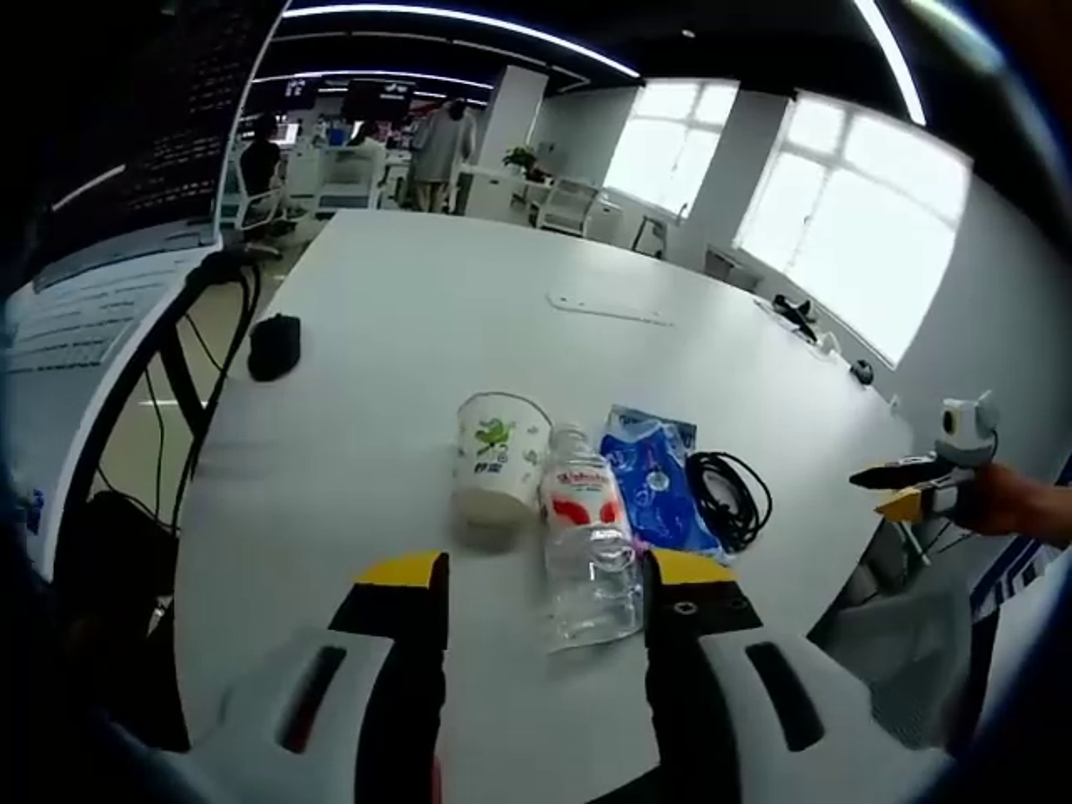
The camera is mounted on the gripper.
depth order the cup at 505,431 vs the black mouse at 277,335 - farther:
The black mouse
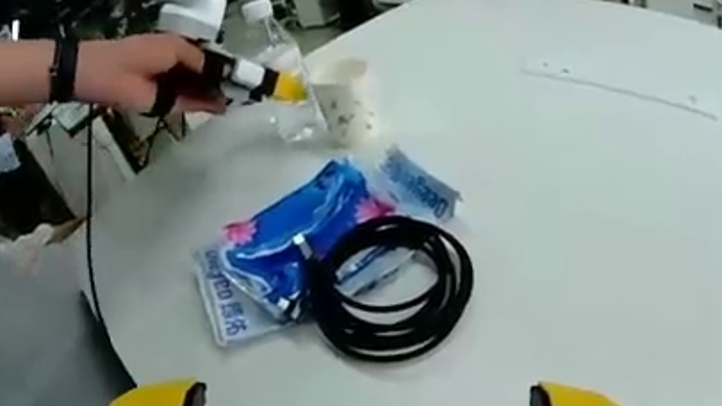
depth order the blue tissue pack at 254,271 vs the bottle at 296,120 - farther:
The bottle
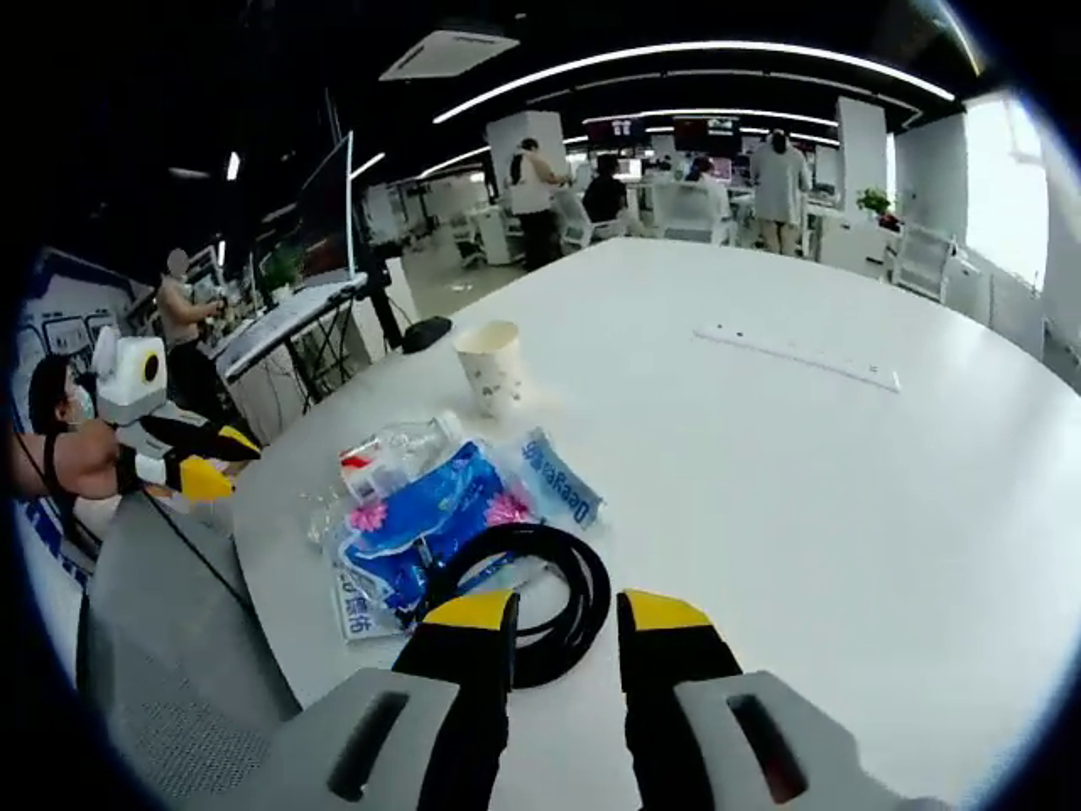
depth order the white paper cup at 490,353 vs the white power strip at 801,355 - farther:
The white power strip
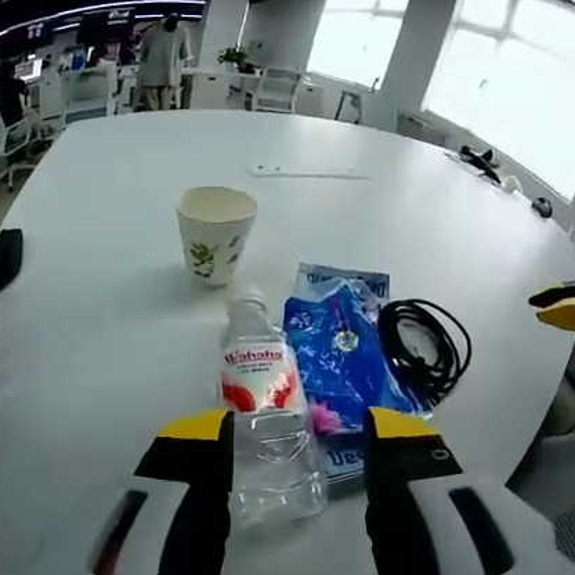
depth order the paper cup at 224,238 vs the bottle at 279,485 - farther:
The paper cup
